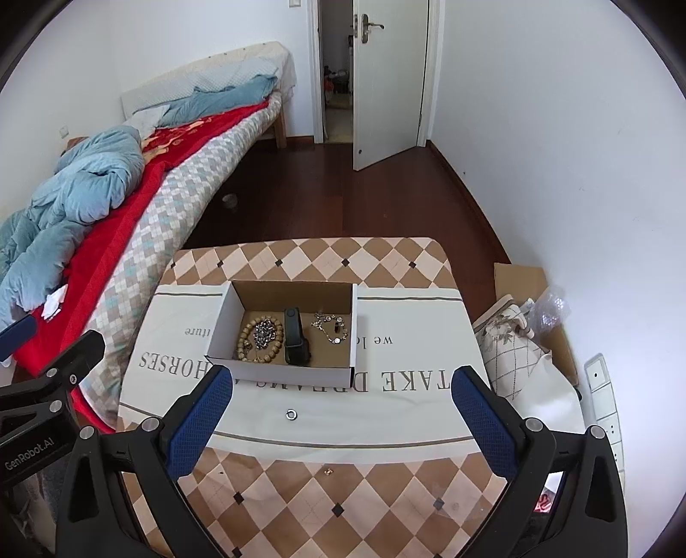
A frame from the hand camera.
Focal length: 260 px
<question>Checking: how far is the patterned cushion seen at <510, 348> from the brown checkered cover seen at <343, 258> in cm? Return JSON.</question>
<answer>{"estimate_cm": 52.1}</answer>
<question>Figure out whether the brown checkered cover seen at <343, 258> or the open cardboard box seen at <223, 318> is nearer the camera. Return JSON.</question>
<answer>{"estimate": "open cardboard box"}</answer>
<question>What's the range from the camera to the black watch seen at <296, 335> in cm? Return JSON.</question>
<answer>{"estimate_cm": 32.4}</answer>
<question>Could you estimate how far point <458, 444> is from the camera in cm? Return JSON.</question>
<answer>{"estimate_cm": 27.3}</answer>
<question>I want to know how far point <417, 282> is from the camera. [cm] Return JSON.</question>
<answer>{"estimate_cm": 43.9}</answer>
